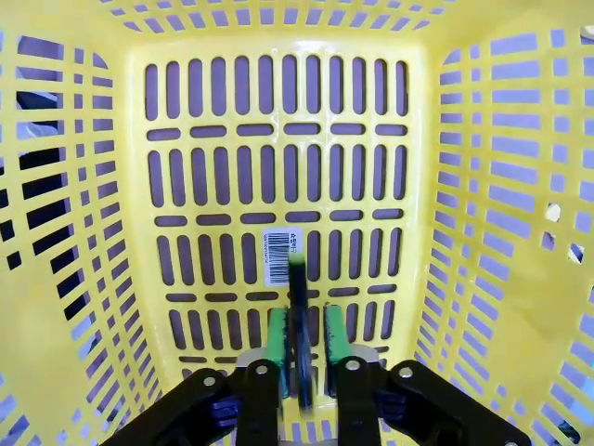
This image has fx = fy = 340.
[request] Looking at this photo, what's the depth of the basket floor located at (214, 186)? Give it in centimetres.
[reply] 19.6 cm.
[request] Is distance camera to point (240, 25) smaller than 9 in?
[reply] Yes.
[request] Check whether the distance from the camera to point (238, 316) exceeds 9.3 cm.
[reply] Yes.
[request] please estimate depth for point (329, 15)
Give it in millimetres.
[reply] 148 mm.
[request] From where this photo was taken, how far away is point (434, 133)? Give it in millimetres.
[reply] 189 mm.
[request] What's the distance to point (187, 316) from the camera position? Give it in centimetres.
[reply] 22.0 cm.
